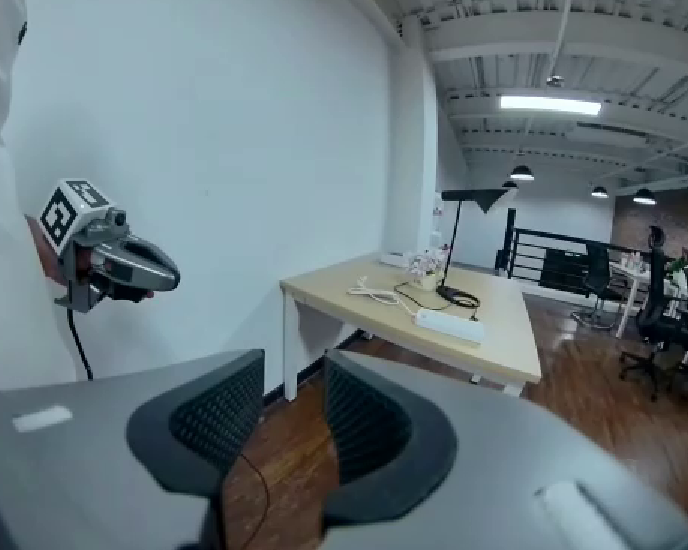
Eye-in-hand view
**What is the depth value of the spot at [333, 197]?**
~1194 millimetres

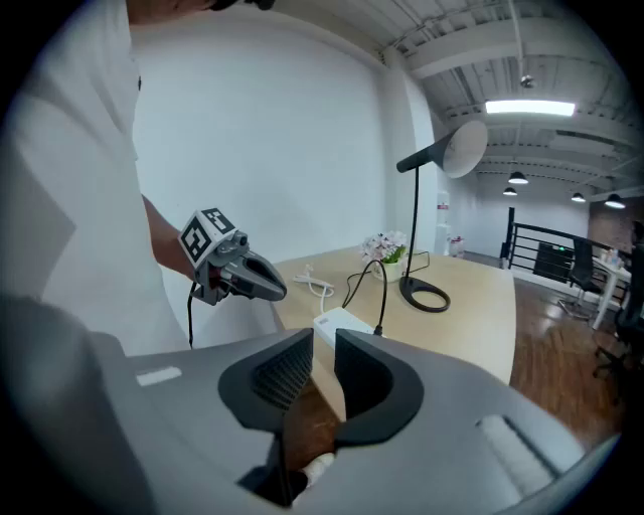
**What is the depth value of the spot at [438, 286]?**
~502 millimetres

